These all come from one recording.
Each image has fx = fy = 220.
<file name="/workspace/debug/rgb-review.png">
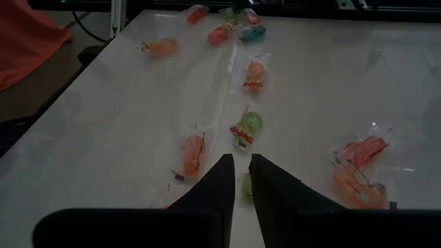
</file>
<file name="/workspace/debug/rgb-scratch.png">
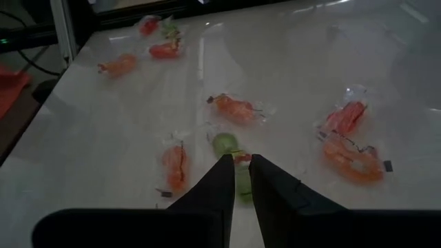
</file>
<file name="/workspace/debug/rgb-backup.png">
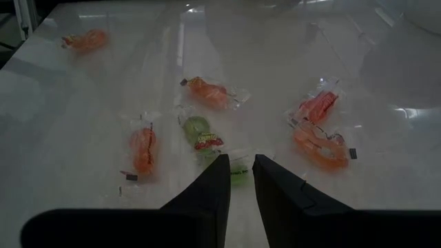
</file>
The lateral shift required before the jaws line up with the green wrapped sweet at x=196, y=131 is 1.4 in to the left.
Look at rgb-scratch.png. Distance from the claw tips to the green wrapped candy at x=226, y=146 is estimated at 4.3 in.
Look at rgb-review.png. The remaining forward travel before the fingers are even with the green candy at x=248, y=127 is 5.1 in.
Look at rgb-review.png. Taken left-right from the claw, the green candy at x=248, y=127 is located 0.7 in to the right.
